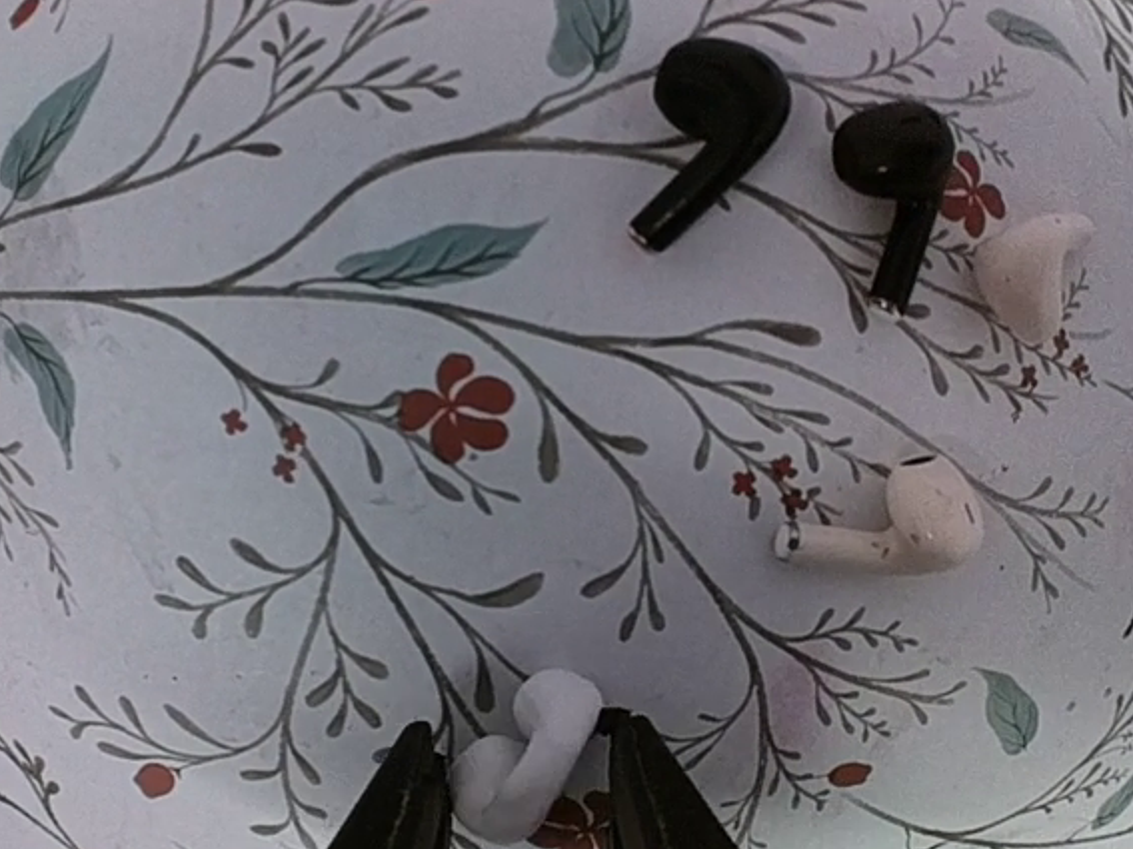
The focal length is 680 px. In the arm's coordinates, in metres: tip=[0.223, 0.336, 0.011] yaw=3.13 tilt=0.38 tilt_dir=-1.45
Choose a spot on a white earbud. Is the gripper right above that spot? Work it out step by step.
White earbud: pixel (526, 748)
Where the gripper would land: (525, 748)
Gap right in the image: about 0.000 m
Gap up in the image: about -0.001 m
Image right, in the arm's axes = (cos(yaw), sin(yaw)) = (cos(3.13), sin(3.13)) = (-1.000, 0.012)
Image up, in the arm's axes = (-sin(yaw), cos(yaw)) = (-0.012, -1.000)
Move = gap right * image right + gap up * image up = 0.000 * (-1.000, 0.012) + (-0.001) * (-0.012, -1.000) = (0.000, 0.001) m
Goal = tip + move = (0.223, 0.336) + (0.000, 0.001) = (0.223, 0.337) m
Length of the move = sqrt(0.000^2 + 0.001^2) = 0.001 m
Lined up (within 0.02 m)? 0.001 < 0.02, so yes
